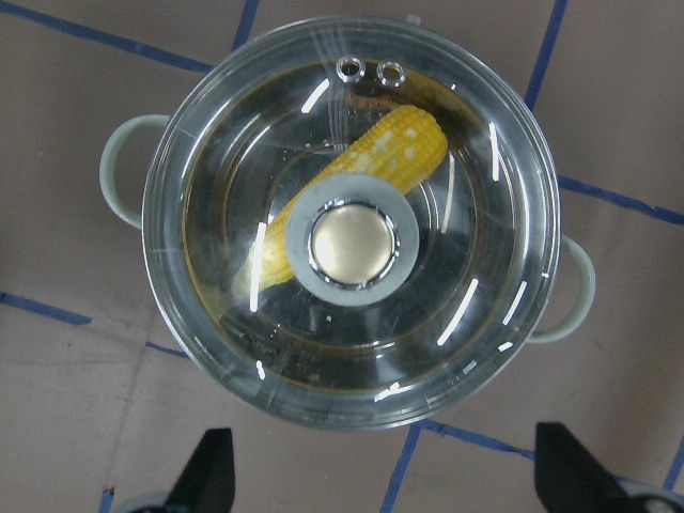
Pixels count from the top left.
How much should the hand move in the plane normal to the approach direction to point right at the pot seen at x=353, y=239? left 0.3 inches, up 2.3 inches
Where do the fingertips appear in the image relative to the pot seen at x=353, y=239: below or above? below
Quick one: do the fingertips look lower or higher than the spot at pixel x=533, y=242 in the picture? lower
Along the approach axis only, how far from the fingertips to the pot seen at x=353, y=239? 3.0 inches
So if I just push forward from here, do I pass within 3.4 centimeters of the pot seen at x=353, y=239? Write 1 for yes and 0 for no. 0
